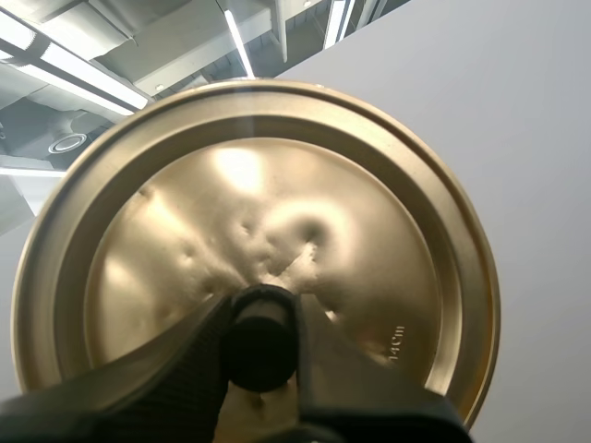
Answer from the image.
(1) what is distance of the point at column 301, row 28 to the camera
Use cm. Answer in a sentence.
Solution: The depth is 241 cm.
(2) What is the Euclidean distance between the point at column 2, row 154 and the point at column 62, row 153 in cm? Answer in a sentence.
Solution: They're about 32 cm apart.
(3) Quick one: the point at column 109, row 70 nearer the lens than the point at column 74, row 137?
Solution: yes
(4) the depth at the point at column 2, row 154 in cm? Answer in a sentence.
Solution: I'd say 218 cm.
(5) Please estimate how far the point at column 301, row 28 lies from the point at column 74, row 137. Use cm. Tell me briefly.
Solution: About 174 cm, straight-line.
